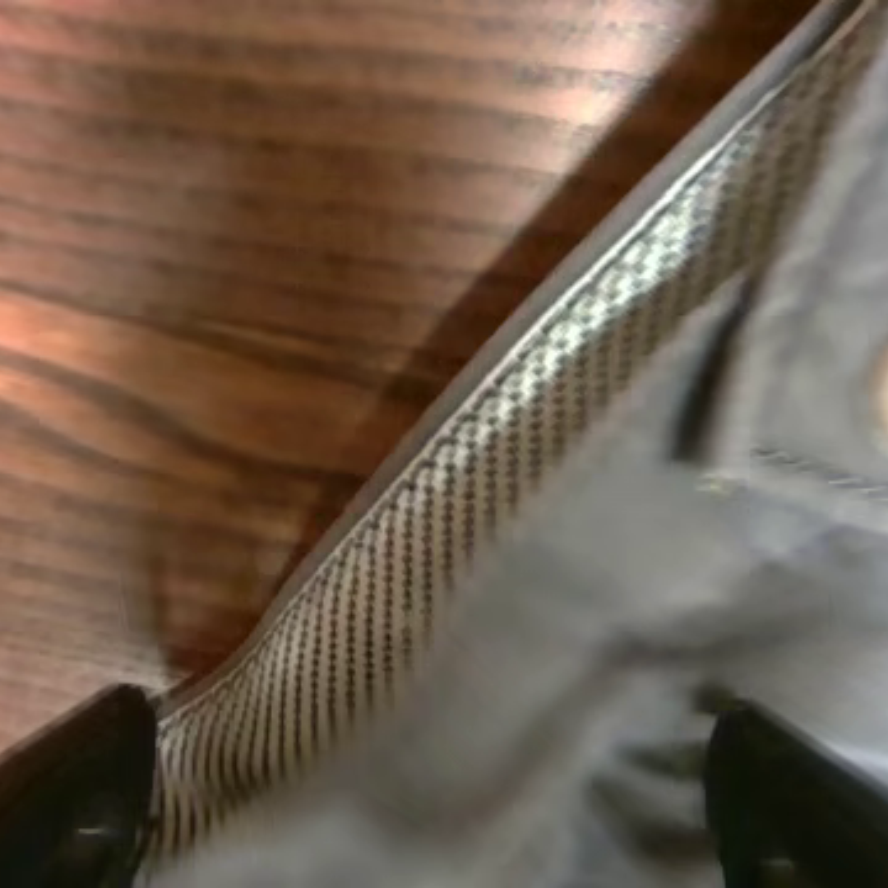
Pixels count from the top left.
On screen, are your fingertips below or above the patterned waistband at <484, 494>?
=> below
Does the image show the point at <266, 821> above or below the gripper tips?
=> below
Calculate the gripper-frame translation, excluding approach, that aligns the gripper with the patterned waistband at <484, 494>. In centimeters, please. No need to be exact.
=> 1 centimetre to the right and 3 centimetres up
